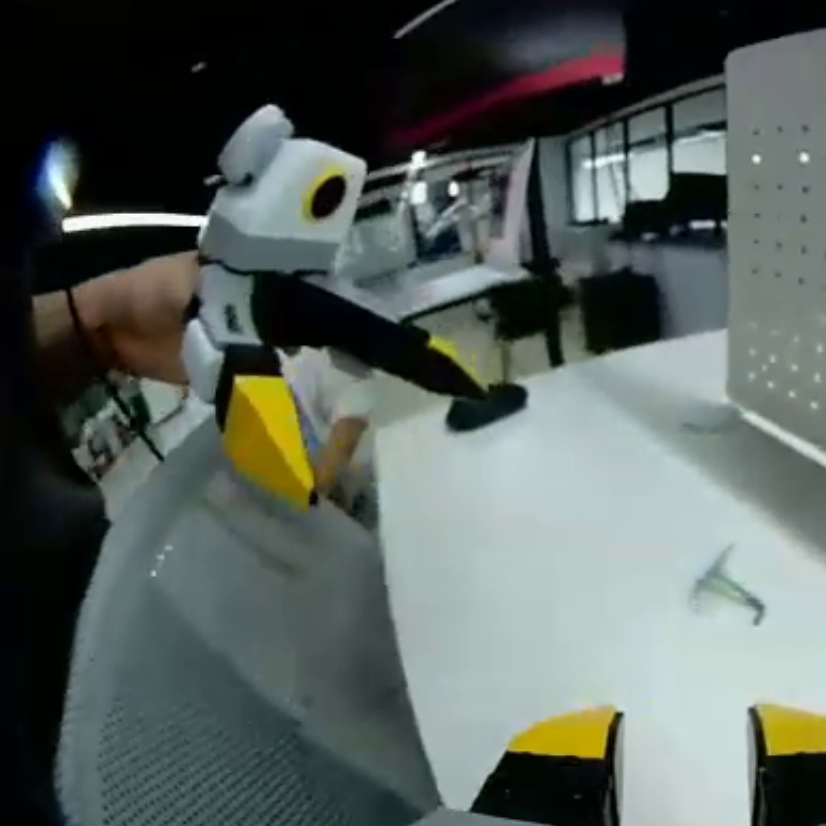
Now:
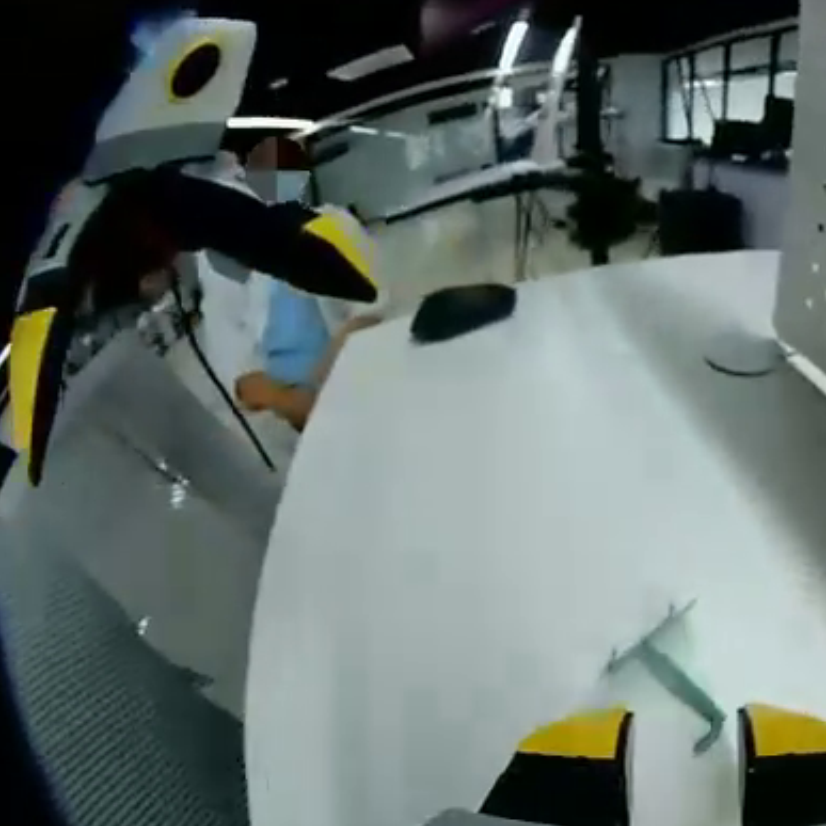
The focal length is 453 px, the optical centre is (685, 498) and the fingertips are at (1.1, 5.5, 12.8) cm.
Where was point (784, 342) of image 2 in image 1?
[738, 404]
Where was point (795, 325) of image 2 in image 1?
[744, 389]
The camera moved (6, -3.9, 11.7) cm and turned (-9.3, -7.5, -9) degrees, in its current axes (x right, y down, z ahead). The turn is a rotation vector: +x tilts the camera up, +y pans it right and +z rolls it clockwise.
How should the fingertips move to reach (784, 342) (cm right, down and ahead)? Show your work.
Same point in image 1: (738, 404)
Lens distortion: too large to triangulate
Depth ≈ 29.9 cm
Right of the camera ≈ 6.9 cm
Down from the camera ≈ -10.9 cm
Offset = (right, down, depth) - fingertips = (6.9, -10.9, 29.9) - (1.1, 5.5, 12.8) = (5.8, -16.4, 17.1) cm
Would the fingertips close on that exact spot? no
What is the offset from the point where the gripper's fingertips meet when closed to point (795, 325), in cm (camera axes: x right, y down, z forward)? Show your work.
Same point in image 1: (744, 389)
Lens distortion: too large to triangulate
Depth ≈ 27.9 cm
Right of the camera ≈ 7.3 cm
Down from the camera ≈ -11.5 cm
Offset = (right, down, depth) - fingertips = (7.3, -11.5, 27.9) - (1.1, 5.5, 12.8) = (6.2, -17.0, 15.1) cm
Would the fingertips close on that exact spot? no
